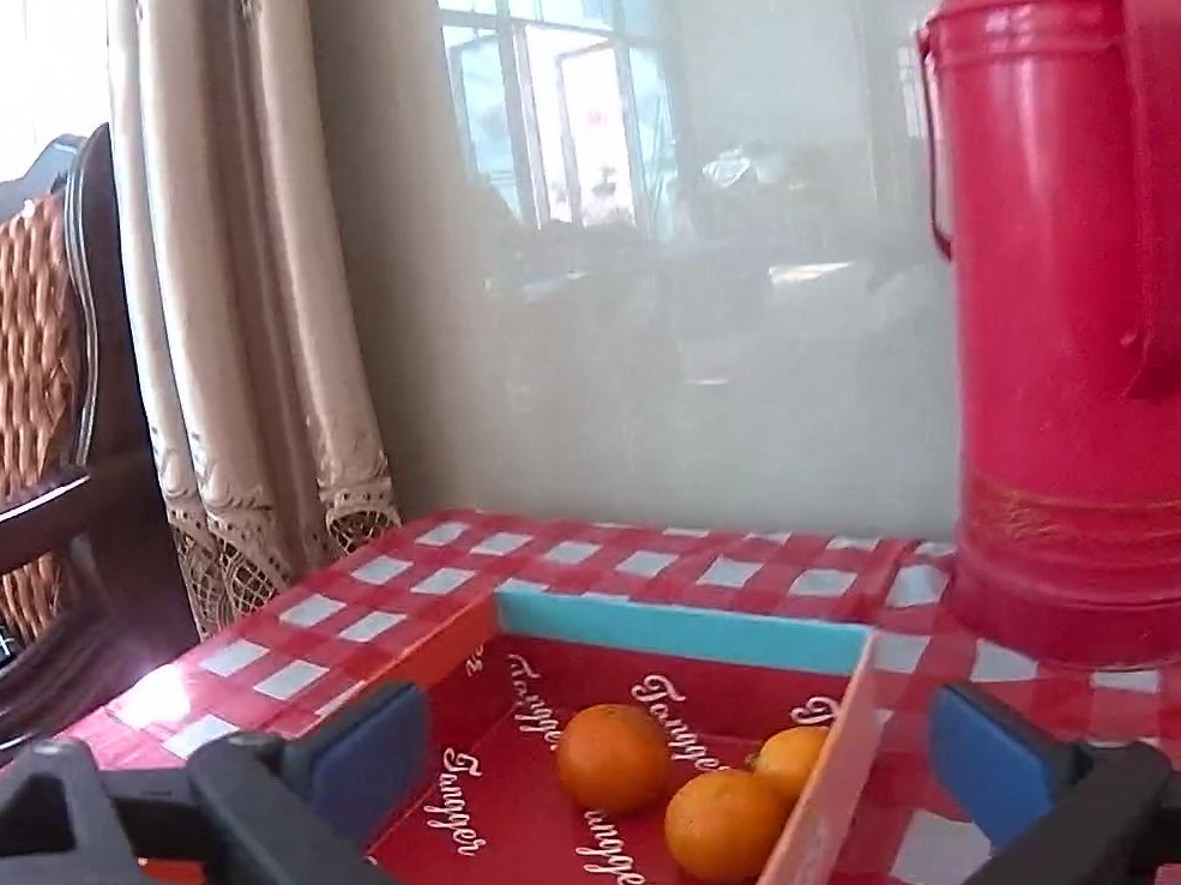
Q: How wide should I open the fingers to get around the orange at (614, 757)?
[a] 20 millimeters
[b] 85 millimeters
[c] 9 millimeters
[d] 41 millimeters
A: d
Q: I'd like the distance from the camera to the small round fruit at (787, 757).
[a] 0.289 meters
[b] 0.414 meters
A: a
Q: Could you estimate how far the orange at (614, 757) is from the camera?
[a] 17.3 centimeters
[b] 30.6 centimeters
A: b
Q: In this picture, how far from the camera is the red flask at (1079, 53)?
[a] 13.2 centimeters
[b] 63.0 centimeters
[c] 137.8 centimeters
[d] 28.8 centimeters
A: d
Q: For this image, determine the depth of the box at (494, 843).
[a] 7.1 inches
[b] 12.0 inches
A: b
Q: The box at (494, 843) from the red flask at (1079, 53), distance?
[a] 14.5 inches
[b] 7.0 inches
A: a
